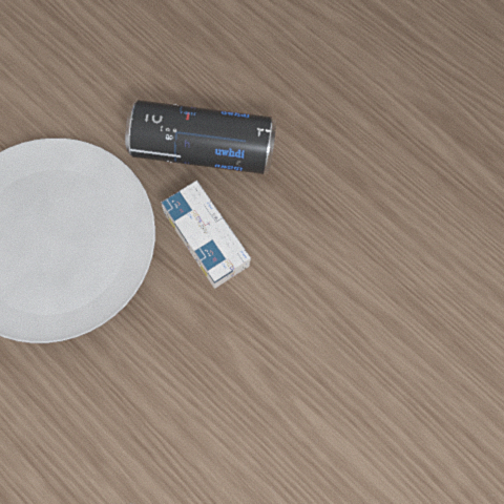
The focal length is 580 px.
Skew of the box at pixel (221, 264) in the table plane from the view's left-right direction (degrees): 56
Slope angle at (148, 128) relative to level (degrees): 23
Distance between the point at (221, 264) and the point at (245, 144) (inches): 4.3
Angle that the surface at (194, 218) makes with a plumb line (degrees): 90
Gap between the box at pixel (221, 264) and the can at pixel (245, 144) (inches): 0.7
